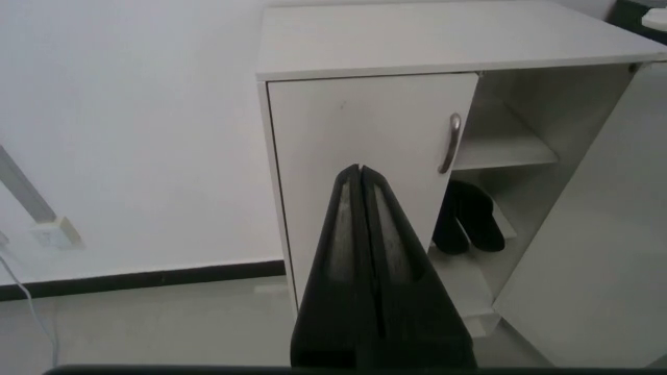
the depth at pixel column 641, row 343?
Answer: 23.6 inches
Which of pixel column 183, row 296 and the open door @ column 594, row 240 is at the front, depth-wise?
Answer: the open door @ column 594, row 240
What's the distance to pixel column 469, row 83 from the camera position?
Answer: 16.4 inches
Less than 15 inches from the camera: is that where pixel column 508, row 310 is?
Answer: nope
